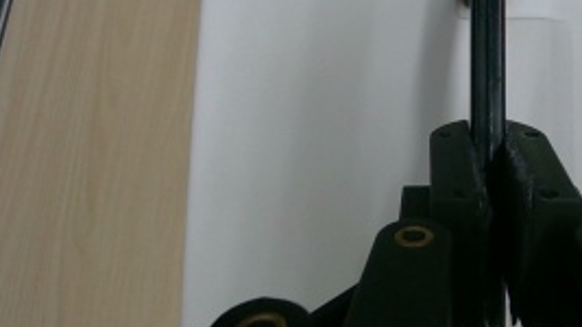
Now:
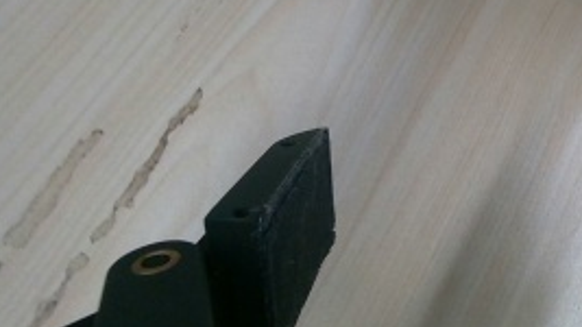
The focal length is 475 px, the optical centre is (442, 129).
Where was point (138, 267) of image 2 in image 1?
on the gripper
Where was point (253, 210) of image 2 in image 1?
on the gripper
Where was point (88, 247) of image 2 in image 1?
out of view
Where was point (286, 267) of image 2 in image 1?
on the gripper
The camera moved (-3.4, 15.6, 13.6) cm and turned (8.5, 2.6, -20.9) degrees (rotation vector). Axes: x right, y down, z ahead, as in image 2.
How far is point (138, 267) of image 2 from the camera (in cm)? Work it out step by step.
Match in image 1: it moves with the camera, so can't triangulate
Depth by eye ~ 6.4 cm
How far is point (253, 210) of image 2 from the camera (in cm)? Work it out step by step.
Match in image 1: it moves with the camera, so can't triangulate
Depth by eye ~ 6.9 cm
